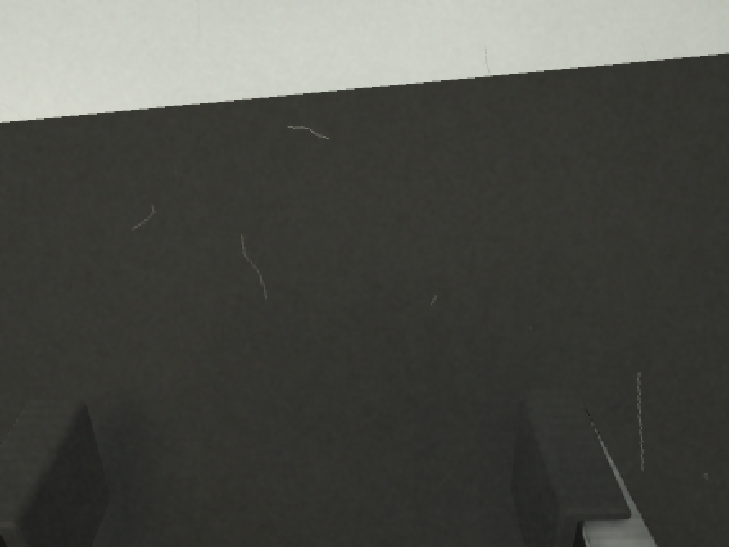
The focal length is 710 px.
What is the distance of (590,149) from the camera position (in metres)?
0.161

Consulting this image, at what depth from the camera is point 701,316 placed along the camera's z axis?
16.3 centimetres

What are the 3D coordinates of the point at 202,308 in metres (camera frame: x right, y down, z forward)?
(-0.032, 0.007, 0.141)

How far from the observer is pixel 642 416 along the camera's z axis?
15.8cm

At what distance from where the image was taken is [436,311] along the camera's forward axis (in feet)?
0.494

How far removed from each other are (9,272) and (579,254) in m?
0.118

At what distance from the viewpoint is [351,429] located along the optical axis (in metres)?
0.145

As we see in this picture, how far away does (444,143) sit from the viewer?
15.4cm

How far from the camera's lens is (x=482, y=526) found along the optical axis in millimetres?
149

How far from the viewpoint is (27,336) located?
0.134m

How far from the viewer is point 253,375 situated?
0.466ft

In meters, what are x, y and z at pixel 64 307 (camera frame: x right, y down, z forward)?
(-0.057, 0.006, 0.136)

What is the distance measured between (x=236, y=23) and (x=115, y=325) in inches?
2.61

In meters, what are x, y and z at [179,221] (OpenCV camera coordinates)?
(-0.037, -0.010, 0.141)
